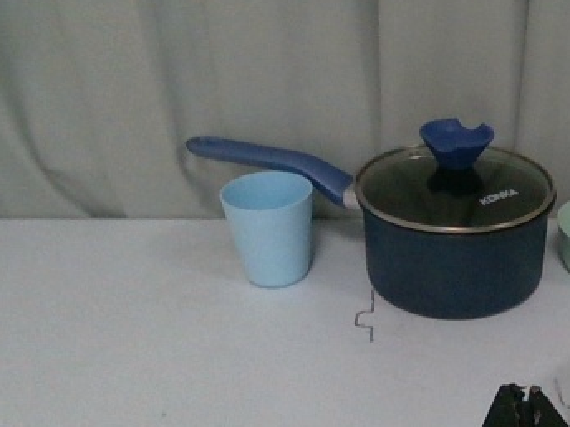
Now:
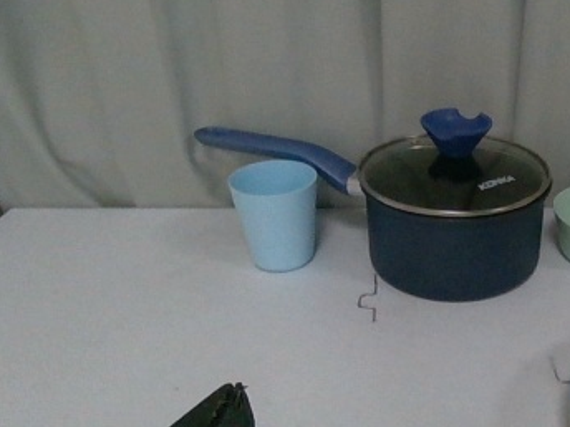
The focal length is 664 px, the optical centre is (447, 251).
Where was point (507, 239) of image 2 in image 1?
[510, 255]
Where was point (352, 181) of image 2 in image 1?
[348, 193]
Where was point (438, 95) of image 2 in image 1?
[438, 103]
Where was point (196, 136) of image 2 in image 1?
[187, 146]
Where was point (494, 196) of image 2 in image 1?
[496, 211]
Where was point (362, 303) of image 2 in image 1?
[358, 322]
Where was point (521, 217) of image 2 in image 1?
[523, 233]
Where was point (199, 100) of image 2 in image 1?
[191, 107]
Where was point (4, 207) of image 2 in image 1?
out of view
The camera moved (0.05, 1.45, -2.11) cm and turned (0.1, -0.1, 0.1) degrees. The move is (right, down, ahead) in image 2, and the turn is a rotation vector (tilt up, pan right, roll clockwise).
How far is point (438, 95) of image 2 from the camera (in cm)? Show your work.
In image 1: (438, 103)
Lens distortion: small
Without the rotation = (438, 103) rotated by (-0.1, 0.1, -0.1) degrees = (439, 104)
Shift in y = 104 - 95 = 9 px, too small to triangulate
Estimated depth ≈ 61.8 cm
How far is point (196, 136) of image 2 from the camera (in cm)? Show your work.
In image 1: (187, 146)
Lens distortion: small
Without the rotation = (187, 146) rotated by (-0.1, 0.1, -0.1) degrees = (188, 148)
Shift in y = 148 - 136 = 12 px
Pixels from centre = 148 - 251 = -103 px
Depth = (focal length · move down - pixels from centre · move ahead) / shift = (664 · 1.45 - (-103) · (-2.11)) / 12 = (962.8 - 217.33) / 12 = 745.47 / 12 = 62.1 cm
